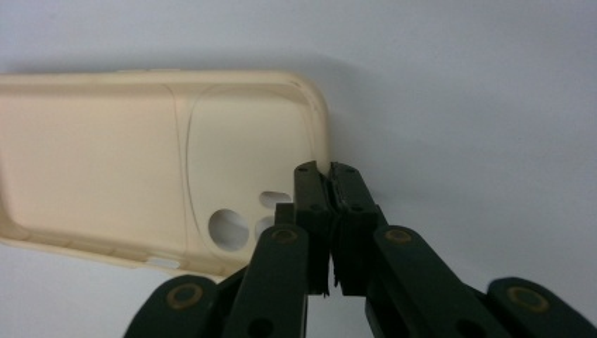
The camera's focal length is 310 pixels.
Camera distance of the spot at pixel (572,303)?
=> About 119 mm
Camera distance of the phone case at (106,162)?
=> About 107 mm
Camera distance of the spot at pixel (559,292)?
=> About 119 mm
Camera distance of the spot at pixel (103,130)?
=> About 102 mm
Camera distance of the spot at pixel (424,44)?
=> About 109 mm
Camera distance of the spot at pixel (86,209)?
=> About 121 mm
